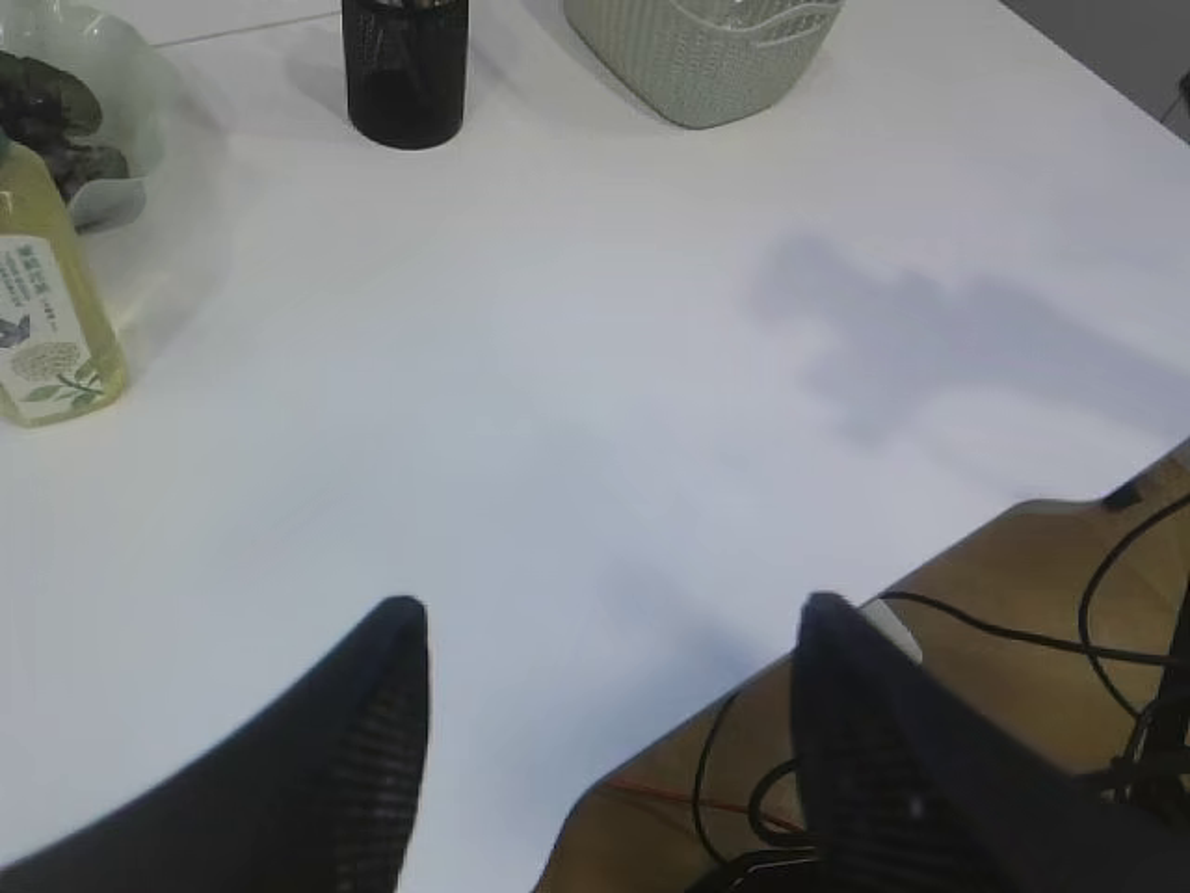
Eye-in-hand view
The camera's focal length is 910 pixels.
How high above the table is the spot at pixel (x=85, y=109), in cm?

~4.2 centimeters

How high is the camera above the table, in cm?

~42.0 centimeters

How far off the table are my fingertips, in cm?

~30.5 centimeters

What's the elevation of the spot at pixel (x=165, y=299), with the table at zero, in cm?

~0.0 centimeters

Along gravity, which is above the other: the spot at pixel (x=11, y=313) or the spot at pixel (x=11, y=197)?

The spot at pixel (x=11, y=197)

